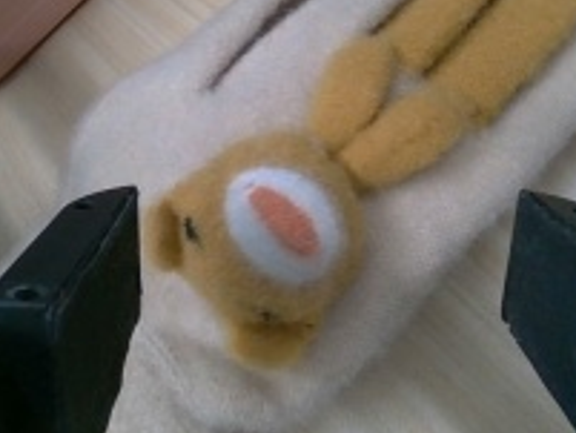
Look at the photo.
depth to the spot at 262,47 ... 15.0 cm
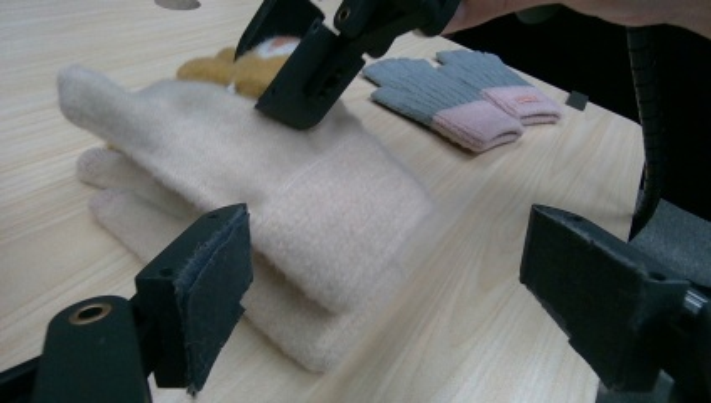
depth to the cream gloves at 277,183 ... 14.3 cm
